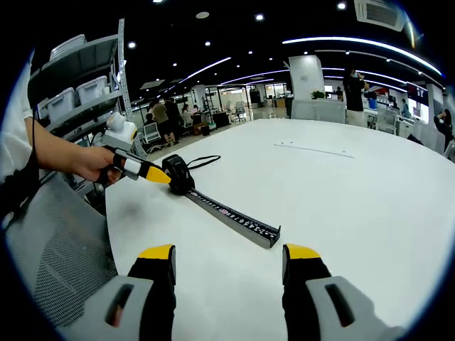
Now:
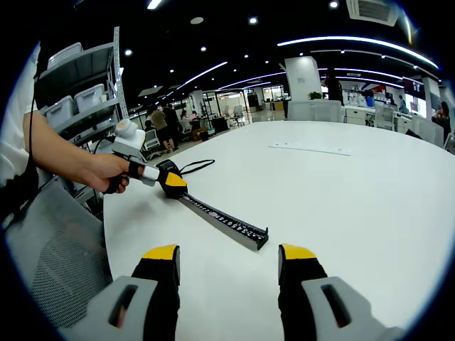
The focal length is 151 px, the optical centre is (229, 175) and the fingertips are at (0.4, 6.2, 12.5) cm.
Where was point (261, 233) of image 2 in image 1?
[274, 231]
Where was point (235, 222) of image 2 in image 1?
[247, 220]
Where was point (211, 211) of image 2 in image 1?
[221, 208]
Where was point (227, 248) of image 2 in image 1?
[238, 245]
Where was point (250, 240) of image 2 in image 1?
[263, 238]
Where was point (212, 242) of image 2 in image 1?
[224, 240]
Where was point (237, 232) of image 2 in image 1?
[250, 230]
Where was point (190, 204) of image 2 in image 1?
[199, 200]
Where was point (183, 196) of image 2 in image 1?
[191, 192]
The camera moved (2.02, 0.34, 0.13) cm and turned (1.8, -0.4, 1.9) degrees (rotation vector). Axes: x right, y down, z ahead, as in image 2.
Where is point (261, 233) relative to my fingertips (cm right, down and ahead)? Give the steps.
In image 1: (274, 231)
Lens distortion: too large to triangulate
Estimated depth ≈ 18.2 cm
Right of the camera ≈ 4.1 cm
Down from the camera ≈ 7.4 cm
From the fingertips = (right, down, depth) − fingertips = (4.1, 7.4, 18.2) − (0.4, 6.2, 12.5) = (3.7, 1.2, 5.7) cm
Is that point where the fingertips would close? no
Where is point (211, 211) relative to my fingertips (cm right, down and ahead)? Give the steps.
In image 1: (221, 208)
Lens distortion: too large to triangulate
Estimated depth ≈ 25.4 cm
Right of the camera ≈ -3.2 cm
Down from the camera ≈ 6.2 cm
From the fingertips = (right, down, depth) − fingertips = (-3.2, 6.2, 25.4) − (0.4, 6.2, 12.5) = (-3.6, 0.0, 12.9) cm
Is that point where the fingertips would close? no
